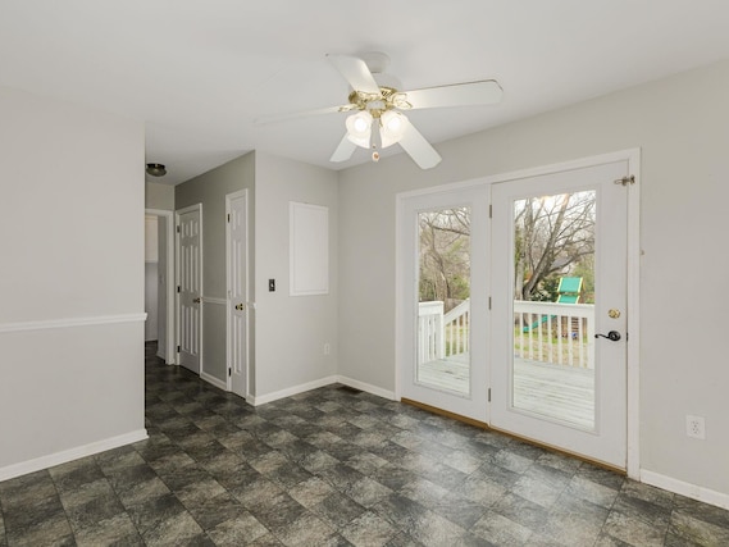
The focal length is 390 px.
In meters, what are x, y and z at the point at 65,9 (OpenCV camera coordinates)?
(-1.33, -1.18, 1.70)

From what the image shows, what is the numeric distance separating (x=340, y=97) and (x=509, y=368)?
7.75 ft

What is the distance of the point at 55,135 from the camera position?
2.58m

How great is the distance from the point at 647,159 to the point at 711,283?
812 millimetres

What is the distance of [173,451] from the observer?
9.07ft

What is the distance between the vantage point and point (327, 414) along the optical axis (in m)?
3.48

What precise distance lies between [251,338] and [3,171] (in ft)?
7.26

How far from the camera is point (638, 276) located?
2.42 m

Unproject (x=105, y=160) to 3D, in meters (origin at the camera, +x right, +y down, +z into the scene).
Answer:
(-1.88, -0.82, 2.78)

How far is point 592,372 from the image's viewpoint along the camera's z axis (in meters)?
2.66

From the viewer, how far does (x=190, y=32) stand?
1.88 m

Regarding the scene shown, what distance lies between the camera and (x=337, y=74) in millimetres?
2270

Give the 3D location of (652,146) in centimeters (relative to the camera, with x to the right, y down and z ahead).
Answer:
(176, -77, 238)

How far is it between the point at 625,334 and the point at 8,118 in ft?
13.7

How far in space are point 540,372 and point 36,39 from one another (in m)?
3.66

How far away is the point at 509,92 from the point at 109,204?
2891 millimetres

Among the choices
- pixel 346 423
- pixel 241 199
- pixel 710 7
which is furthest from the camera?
pixel 241 199

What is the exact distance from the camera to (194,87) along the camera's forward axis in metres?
2.45

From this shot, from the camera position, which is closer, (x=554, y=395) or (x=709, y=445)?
(x=709, y=445)

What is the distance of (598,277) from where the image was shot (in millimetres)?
2602

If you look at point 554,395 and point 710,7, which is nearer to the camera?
point 710,7

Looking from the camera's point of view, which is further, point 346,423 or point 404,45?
point 346,423

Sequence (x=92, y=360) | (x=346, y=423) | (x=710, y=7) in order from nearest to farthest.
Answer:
(x=710, y=7), (x=92, y=360), (x=346, y=423)
